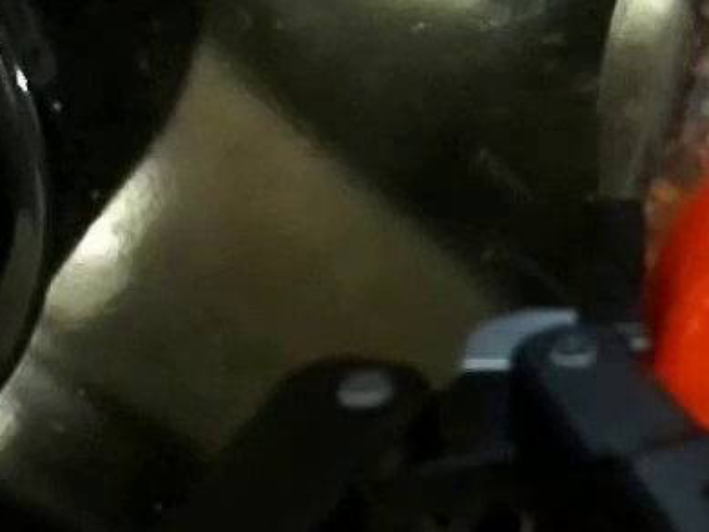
(1) How much further from the lens than the spot at 575,91 is the spot at 169,298?
A: 2 cm
B: 5 cm
C: 3 cm
D: 8 cm
Solution: B
(2) Please tell me the depth of the spot at 486,17 as seen from the camera.
A: 16 cm
B: 30 cm
Solution: B
(3) What's the distance from my viewpoint to the spot at 383,59?
A: 44 cm
B: 31 cm
Solution: B
(4) Less than 20 cm between the lens and the spot at 349,300?
A: Yes
B: No
Solution: B
(5) What distance is the spot at 499,17 from the camera at?
A: 30 cm
B: 12 cm
C: 19 cm
Solution: A
(6) I want to know how far the spot at 15,133 is from the spot at 383,59.
A: 2 cm
B: 4 cm
C: 8 cm
D: 1 cm
Solution: C
(7) What's the camera's distance to the spot at 15,133?
A: 32 cm
B: 45 cm
Solution: A
(8) distance from the spot at 169,298 to the spot at 499,17?
A: 11 cm
B: 6 cm
C: 2 cm
D: 3 cm
Solution: A
